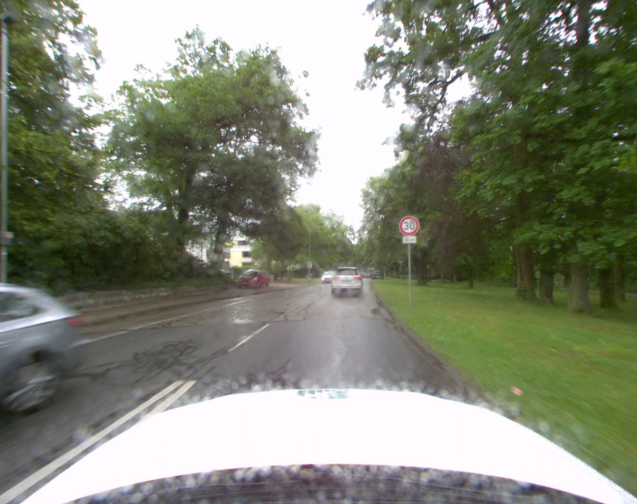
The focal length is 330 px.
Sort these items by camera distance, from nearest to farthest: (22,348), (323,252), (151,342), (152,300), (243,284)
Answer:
(22,348)
(151,342)
(152,300)
(243,284)
(323,252)

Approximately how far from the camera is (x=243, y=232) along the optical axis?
88.5ft

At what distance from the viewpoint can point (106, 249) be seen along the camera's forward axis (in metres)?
12.6

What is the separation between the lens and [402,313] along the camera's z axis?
9.66 m

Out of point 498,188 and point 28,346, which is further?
point 498,188

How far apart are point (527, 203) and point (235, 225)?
1962cm

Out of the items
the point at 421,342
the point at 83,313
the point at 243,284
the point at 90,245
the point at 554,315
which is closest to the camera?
the point at 83,313

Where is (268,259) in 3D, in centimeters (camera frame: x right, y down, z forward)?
(-652, 102, 4240)

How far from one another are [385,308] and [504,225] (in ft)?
34.0

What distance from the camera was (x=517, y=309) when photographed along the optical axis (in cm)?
1088

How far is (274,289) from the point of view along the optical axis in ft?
82.8

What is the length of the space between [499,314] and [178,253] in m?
16.1

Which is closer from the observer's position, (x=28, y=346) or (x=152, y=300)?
(x=28, y=346)

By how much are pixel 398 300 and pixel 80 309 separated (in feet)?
35.9

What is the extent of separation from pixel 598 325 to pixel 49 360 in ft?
34.5

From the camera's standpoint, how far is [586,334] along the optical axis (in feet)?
19.9

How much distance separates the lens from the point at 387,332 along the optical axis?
7505 mm

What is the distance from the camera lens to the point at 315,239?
7102 centimetres

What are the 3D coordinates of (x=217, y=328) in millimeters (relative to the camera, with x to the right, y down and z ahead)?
(-2598, 1955, 8348)

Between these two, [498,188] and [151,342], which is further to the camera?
[498,188]

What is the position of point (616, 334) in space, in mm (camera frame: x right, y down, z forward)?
(5995, 1637, 6526)

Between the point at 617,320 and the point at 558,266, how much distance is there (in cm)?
482

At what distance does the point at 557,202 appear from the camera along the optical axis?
10683 mm
